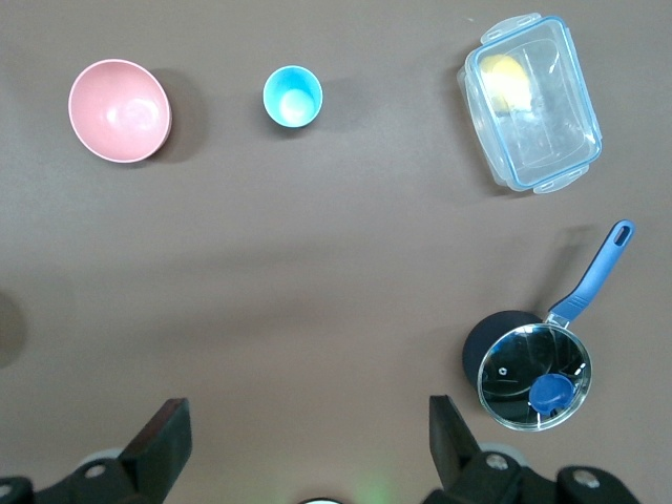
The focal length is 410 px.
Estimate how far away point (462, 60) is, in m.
0.596
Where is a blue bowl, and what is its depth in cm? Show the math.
Location: (292, 91)
Opposite edges: (292, 65), (292, 127)
Size in pixels = 127 − 65 = 62 px
True size ≈ 8.7 cm
Depth = focal length × true size / size in pixels = 410 × 8.7 / 62 = 57.5 cm
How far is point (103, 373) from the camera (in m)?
0.664
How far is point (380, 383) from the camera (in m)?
0.680
